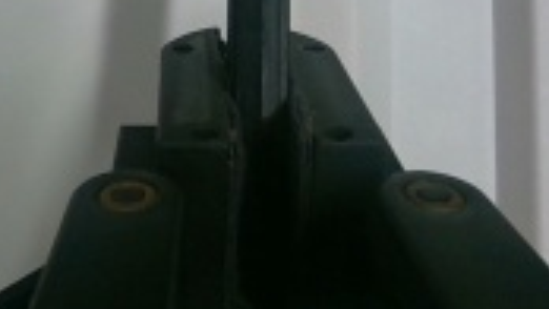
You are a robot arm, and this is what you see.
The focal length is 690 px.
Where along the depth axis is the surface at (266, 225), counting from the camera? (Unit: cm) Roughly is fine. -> 9 cm.
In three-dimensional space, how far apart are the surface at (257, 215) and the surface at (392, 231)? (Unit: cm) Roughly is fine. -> 2 cm.
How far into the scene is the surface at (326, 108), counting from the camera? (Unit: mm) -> 89 mm.
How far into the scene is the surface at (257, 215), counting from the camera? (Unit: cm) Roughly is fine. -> 9 cm.
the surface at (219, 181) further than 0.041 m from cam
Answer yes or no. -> Yes.
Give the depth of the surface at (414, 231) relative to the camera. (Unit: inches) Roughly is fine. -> 3 in.
